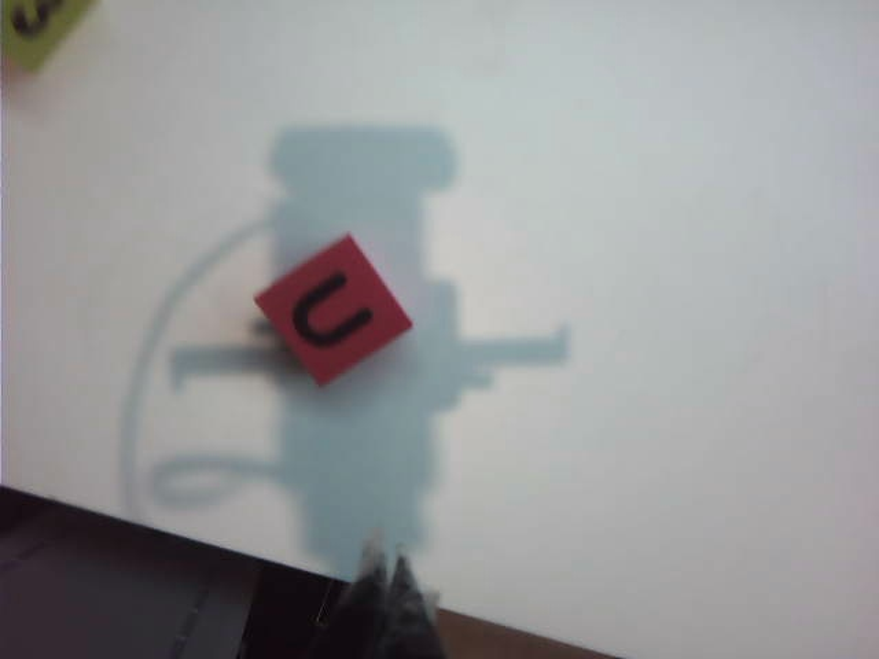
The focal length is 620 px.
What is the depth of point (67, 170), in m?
0.31
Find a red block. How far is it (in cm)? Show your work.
Location: (331, 308)
Opposite edges: (287, 342), (380, 278)
Apparent size = √((380 - 287)² + (342 - 278)²) = 113 px
True size ≈ 4.9 cm
Depth = focal length × true size / apparent size = 620 × 4.9 / 113 = 26.9 cm
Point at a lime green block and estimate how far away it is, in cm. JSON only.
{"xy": [35, 24], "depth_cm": 28.4}
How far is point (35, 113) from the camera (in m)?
0.31
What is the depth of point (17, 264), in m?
0.31
